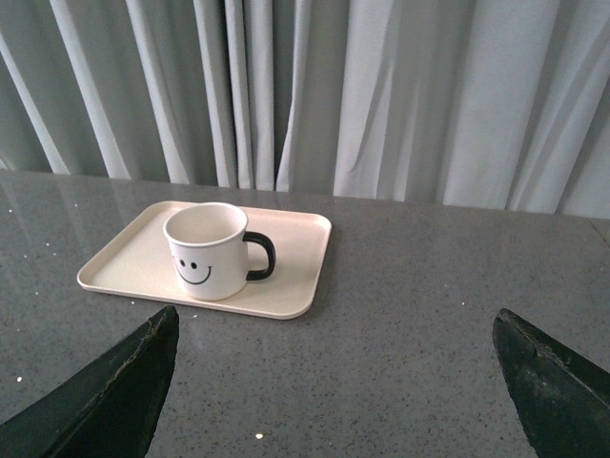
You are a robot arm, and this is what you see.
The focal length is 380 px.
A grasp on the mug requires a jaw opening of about 104 mm.
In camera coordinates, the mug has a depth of 487 mm.
